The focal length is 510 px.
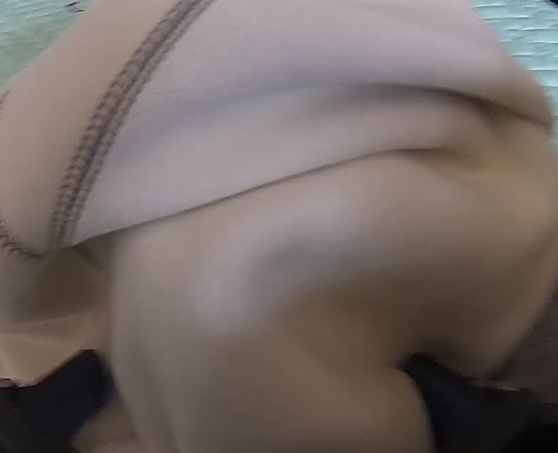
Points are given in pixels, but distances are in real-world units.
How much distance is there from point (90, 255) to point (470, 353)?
90 mm

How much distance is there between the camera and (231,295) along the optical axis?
0.091 metres

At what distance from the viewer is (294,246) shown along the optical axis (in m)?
0.090

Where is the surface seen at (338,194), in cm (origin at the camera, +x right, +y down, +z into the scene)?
(1.1, -0.6, 8.9)

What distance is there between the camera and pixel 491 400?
0.090 metres

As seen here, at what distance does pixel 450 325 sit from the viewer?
10.5cm

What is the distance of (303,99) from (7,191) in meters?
0.070

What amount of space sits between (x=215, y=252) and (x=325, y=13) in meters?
0.049

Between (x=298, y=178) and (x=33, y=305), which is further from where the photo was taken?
(x=33, y=305)

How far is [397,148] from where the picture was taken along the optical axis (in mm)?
91

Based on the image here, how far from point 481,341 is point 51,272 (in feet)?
0.335

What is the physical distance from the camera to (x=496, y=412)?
3.21 inches

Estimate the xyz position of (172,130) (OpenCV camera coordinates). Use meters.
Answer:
(-0.019, -0.018, 0.090)

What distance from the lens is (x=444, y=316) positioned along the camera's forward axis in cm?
10.3

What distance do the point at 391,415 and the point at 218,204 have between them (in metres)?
0.056

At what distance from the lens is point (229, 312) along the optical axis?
91mm

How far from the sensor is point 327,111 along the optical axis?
8.8cm

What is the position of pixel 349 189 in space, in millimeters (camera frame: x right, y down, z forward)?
(12, -7, 89)

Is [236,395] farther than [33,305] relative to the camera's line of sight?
No

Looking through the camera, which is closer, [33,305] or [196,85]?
[196,85]
